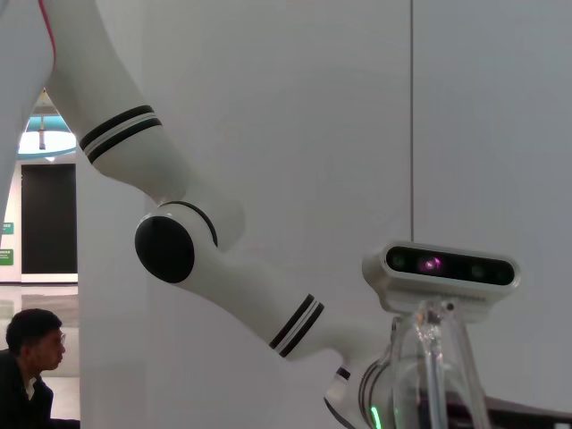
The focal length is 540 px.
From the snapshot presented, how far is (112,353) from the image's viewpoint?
53.12 inches

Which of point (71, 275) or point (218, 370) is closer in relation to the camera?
point (218, 370)

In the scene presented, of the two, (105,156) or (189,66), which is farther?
(189,66)

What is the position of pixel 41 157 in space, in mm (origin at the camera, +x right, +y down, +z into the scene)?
(-1920, -451, 4190)

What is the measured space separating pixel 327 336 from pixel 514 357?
0.42 m

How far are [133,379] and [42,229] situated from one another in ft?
10.87

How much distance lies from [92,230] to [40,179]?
129.56 inches

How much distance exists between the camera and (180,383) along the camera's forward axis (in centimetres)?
78.1

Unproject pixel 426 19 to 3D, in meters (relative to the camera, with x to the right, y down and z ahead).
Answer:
(0.179, -0.262, 0.723)

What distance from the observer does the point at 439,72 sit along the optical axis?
2.366 feet

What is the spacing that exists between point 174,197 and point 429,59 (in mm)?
437

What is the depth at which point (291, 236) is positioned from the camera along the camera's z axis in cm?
74.9

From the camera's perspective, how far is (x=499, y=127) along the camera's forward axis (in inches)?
28.25

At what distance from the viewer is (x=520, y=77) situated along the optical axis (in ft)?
2.34

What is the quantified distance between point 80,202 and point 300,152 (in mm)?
809

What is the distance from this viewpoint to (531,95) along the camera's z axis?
2.339 feet

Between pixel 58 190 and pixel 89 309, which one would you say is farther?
pixel 58 190

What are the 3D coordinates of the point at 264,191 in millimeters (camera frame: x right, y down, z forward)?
(-39, -34, 748)

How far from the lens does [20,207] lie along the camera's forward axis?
14.070 ft

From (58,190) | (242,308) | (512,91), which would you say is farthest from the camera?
(58,190)

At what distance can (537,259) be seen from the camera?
0.72m

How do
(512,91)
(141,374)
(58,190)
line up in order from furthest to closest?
(58,190) > (141,374) > (512,91)

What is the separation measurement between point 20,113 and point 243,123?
15.56 inches
